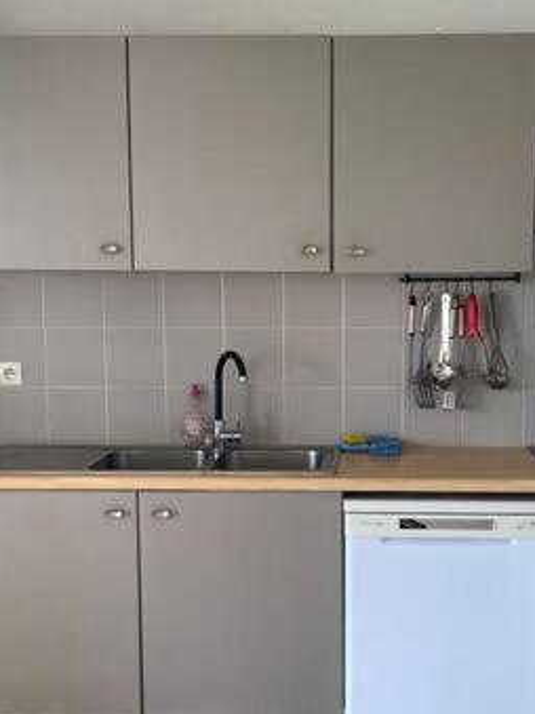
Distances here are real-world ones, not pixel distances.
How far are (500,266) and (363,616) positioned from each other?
1090 mm

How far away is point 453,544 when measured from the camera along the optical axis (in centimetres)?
300

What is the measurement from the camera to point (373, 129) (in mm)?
3215

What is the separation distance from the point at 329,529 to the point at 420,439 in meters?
0.63

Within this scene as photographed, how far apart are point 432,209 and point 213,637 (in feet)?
4.57

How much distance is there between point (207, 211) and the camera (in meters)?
3.27

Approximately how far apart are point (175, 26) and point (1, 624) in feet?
6.32

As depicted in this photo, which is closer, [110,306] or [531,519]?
[531,519]

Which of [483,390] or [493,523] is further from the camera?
[483,390]

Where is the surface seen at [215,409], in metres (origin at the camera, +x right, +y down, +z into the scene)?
(-0.16, 0.17, 3.53)

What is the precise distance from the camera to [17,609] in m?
3.19

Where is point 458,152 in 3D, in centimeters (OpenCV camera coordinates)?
(55, -59, 319)

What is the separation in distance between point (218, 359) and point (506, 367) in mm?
937

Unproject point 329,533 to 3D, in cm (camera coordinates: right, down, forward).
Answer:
(18, 50, 307)

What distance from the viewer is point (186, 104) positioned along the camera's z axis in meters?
3.26

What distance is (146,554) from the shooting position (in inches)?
123

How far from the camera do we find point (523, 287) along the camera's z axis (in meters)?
3.50

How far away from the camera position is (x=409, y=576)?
3017 mm

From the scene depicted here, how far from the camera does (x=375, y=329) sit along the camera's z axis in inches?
140

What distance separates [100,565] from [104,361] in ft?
2.53

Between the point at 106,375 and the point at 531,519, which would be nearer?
the point at 531,519
